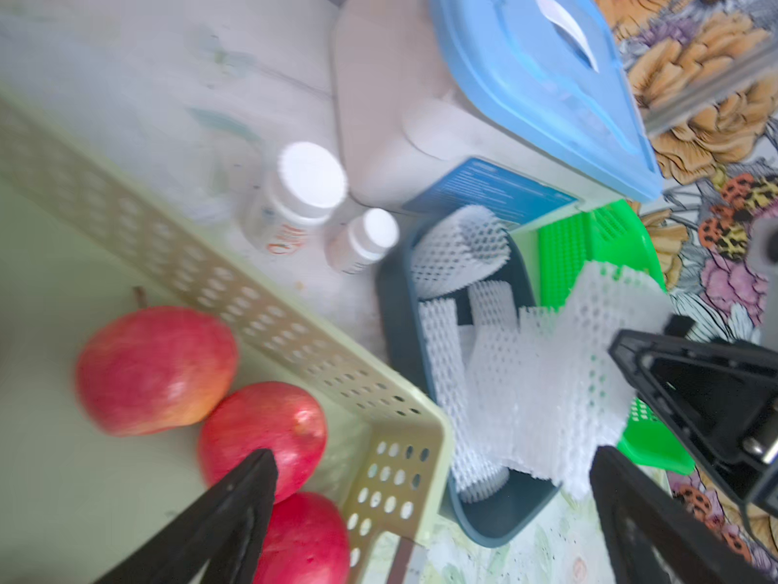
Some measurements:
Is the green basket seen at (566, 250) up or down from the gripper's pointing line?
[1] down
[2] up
[1] down
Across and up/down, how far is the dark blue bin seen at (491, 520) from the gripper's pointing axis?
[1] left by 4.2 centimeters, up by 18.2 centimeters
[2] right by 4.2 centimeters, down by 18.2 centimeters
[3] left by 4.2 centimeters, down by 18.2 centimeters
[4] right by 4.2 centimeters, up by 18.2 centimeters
[2] right by 4.2 centimeters, down by 18.2 centimeters
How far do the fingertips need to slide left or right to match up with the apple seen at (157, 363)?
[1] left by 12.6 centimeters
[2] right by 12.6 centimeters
[1] left by 12.6 centimeters
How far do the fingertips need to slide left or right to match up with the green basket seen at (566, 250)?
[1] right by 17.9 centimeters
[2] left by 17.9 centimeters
[1] right by 17.9 centimeters
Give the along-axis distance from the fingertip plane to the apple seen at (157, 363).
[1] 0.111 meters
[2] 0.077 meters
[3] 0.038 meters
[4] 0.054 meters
[4] 0.054 meters
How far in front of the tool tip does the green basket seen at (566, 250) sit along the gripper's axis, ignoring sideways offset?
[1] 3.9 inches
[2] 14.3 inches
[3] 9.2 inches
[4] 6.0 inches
[2] 14.3 inches
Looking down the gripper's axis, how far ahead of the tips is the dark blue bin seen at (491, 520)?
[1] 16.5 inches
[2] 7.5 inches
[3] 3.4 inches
[3] 3.4 inches
